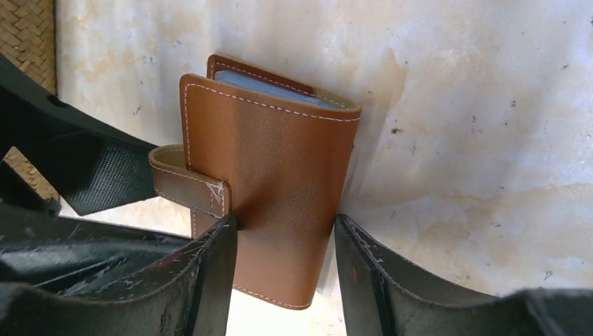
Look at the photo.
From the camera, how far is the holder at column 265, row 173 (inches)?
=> 5.3 inches.
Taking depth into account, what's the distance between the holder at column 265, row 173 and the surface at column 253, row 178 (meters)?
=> 0.007 meters.
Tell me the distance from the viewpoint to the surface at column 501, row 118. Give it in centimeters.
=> 10.3 centimeters.
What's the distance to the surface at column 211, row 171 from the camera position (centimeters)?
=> 14.5 centimeters.
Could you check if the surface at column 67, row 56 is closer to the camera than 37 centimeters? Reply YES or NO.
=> YES.
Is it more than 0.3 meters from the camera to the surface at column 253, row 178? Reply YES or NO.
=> NO.
